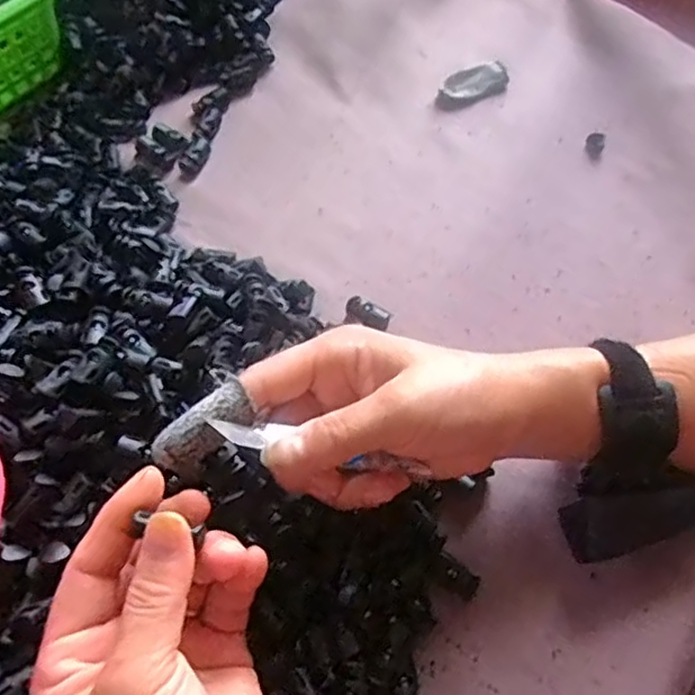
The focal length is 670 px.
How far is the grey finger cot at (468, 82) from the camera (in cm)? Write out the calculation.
Opposite edges: (435, 99), (507, 72)
True size ≈ 6.0 cm
Size in pixels = sqrt((507 - 435)^2 + (99 - 72)^2) = 77 px
Distance = focal length * true size / size in pixels = 670 * 6.0 / 77 = 52.2 cm
